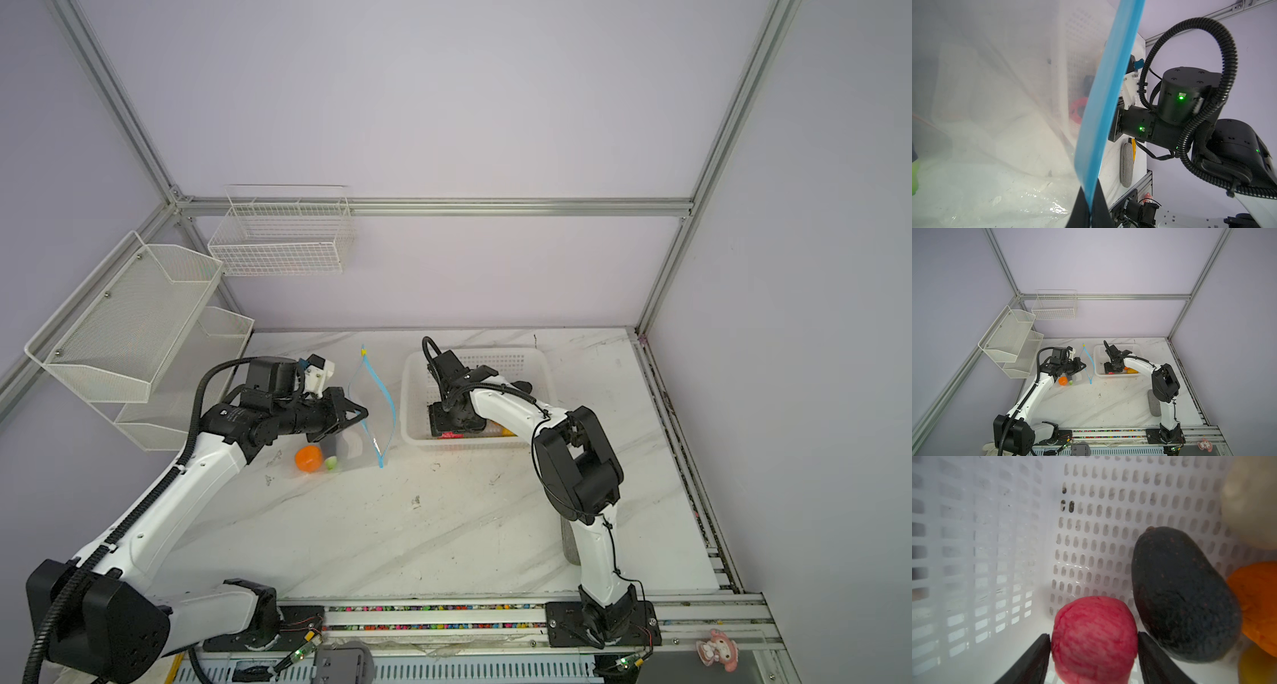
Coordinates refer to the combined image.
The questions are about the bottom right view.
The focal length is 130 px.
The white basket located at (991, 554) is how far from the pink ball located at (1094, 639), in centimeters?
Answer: I get 9.4 centimeters.
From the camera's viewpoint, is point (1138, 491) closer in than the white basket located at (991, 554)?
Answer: Nope
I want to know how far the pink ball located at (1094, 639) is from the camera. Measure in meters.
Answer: Roughly 0.082 meters.
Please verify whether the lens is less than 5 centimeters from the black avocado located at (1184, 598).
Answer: Nope
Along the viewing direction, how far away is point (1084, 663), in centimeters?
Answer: That's 8.1 centimeters.
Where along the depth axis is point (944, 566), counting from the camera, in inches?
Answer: 2.9 inches or so.
